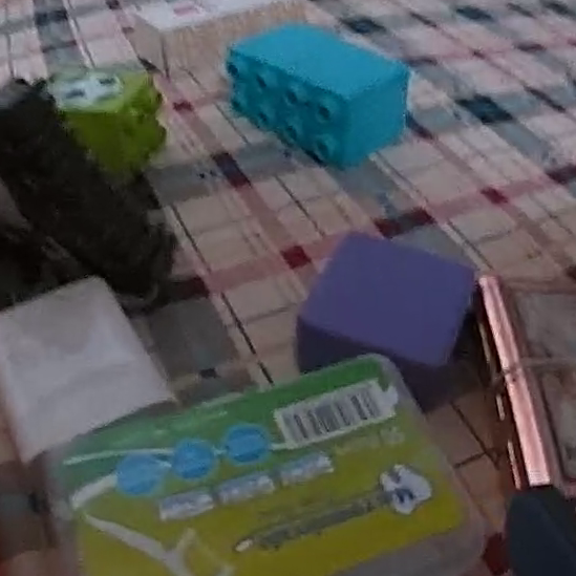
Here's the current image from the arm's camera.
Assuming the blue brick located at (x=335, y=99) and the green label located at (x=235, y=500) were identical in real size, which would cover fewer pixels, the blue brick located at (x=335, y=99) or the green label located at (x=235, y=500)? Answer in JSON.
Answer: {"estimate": "the blue brick"}
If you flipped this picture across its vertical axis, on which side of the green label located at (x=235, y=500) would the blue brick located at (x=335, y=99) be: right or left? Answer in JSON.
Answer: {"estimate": "left"}
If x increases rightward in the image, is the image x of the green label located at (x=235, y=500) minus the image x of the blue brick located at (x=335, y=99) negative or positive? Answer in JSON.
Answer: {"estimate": "negative"}
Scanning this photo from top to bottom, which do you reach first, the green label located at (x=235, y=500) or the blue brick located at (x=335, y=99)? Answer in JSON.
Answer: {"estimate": "the blue brick"}
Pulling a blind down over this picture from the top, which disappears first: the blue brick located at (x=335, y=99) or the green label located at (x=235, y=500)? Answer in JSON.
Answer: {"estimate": "the blue brick"}
